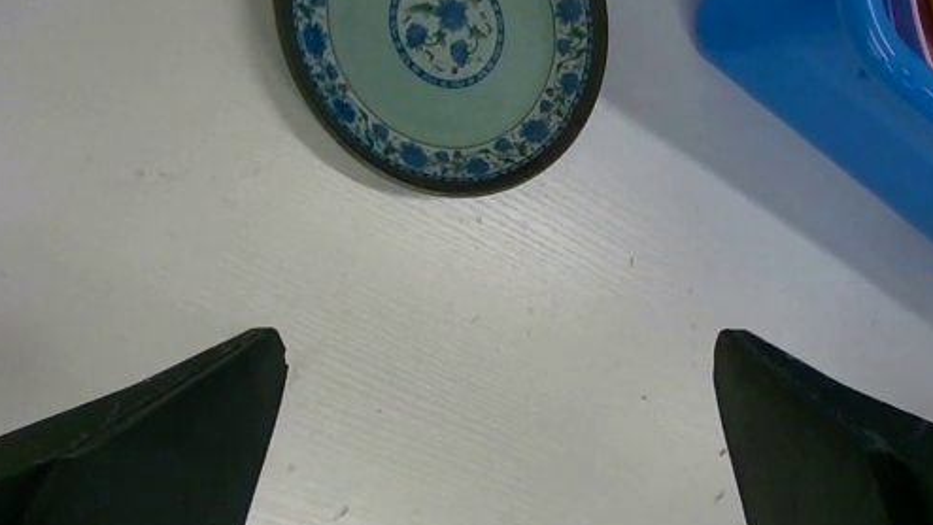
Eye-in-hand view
**What's the forward offset of the blue-patterned plate near x=441, y=10 from the fingertips along the tool axis?**
20.3 centimetres

**how much to nudge the hand left or right for the blue-patterned plate near x=441, y=10**
Left: 3.5 centimetres

